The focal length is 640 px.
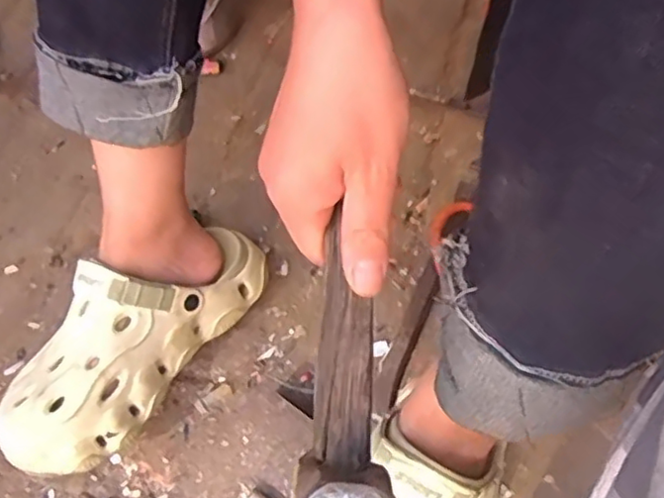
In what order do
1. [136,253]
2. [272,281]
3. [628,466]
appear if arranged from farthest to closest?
[272,281] → [136,253] → [628,466]

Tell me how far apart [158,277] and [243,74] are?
329mm

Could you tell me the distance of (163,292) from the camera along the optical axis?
51.5 centimetres

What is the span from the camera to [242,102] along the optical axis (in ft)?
2.45

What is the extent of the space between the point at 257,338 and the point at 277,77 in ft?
1.11

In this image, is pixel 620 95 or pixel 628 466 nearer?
pixel 620 95

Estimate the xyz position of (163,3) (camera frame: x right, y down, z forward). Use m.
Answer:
(-0.107, -0.156, 0.402)

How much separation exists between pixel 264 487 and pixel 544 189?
1.123ft

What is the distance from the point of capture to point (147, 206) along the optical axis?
51.0 centimetres

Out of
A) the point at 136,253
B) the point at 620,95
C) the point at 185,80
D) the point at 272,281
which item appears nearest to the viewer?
the point at 620,95

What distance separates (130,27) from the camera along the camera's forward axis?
1.337 ft

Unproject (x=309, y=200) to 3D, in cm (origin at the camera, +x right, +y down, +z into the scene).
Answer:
(-1.0, -2.2, 28.3)

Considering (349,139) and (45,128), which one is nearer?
(349,139)

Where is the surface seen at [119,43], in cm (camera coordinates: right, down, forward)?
(-14.0, -13.6, 41.6)

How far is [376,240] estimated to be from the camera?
0.928ft

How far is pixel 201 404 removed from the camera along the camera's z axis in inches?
22.49

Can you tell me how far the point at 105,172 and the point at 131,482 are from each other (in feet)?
0.84

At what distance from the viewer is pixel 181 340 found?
1.767ft

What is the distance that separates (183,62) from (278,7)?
1.360ft

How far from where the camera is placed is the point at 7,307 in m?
0.60

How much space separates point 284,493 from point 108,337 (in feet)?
0.58

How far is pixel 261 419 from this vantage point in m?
0.51

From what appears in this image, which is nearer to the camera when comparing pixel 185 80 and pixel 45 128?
pixel 185 80
